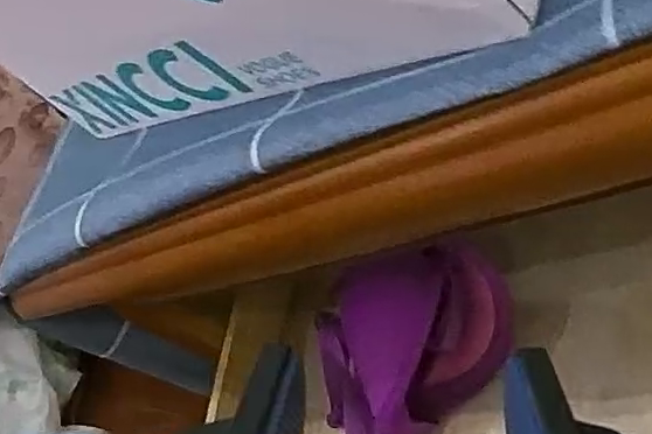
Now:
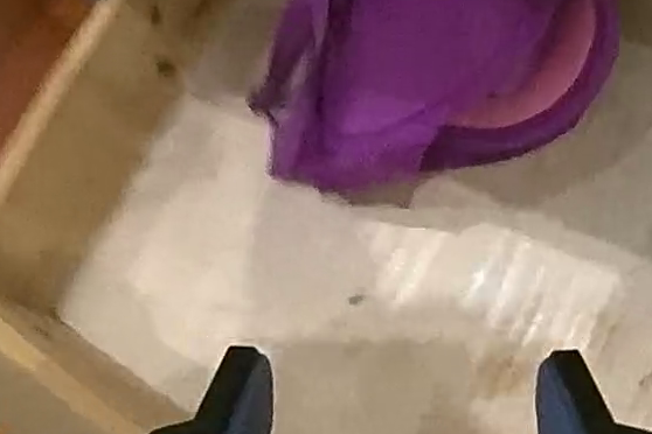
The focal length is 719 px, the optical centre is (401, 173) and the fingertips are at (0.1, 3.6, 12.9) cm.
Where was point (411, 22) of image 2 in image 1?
[370, 336]
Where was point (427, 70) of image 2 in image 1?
[387, 360]
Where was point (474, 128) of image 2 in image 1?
[454, 377]
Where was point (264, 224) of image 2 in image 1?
out of view
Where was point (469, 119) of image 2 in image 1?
[444, 373]
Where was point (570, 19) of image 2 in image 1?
[467, 283]
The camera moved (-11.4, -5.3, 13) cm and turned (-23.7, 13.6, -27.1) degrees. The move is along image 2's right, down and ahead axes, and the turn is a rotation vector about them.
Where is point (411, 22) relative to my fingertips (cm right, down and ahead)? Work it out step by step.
In image 1: (370, 336)
Lens distortion: small
With the camera's turn undone = (370, 336) rotated by (23.7, -13.6, 27.1) degrees = (195, -31)
Shift in x = 195 - 411 = -216 px
Pixels from centre = 195 - 401 = -206 px
Depth = (focal length * move right - pixels from centre * move ahead) / shift = (719 * (-11.4) - (-206) * 13) / (-216) = (-8196.6 - (-2678)) / (-216) = -5518.6 / (-216) = 25.5 cm
Right of the camera = (x - centre x) * depth / focal length = (411 - 401) * 25.5 / 719 = 0.4 cm
Down from the camera = (y - centre y) * depth / focal length = (22 - 173) * 25.5 / 719 = -5.4 cm
From the fingertips = (right, down, depth) - fingertips = (0.4, -5.4, 25.5) - (0.1, 3.6, 12.9) = (0.3, -9.0, 12.6) cm
Between the fingers? no
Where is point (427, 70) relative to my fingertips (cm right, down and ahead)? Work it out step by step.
In image 1: (387, 360)
Lens distortion: small
With the camera's turn undone = (387, 360) rotated by (23.7, -13.6, 27.1) degrees = (202, -1)
Shift in x = 202 - 427 = -225 px
Pixels from centre = 202 - 401 = -199 px
Depth = (focal length * move right - pixels from centre * move ahead) / shift = (719 * (-11.4) - (-199) * 13) / (-225) = (-8196.6 - (-2587)) / (-225) = -5609.6 / (-225) = 24.9 cm
Right of the camera = (x - centre x) * depth / focal length = (427 - 401) * 24.9 / 719 = 0.9 cm
Down from the camera = (y - centre y) * depth / focal length = (70 - 173) * 24.9 / 719 = -3.6 cm
From the fingertips = (right, down, depth) - fingertips = (0.9, -3.6, 24.9) - (0.1, 3.6, 12.9) = (0.8, -7.2, 12.0) cm
Between the fingers? no
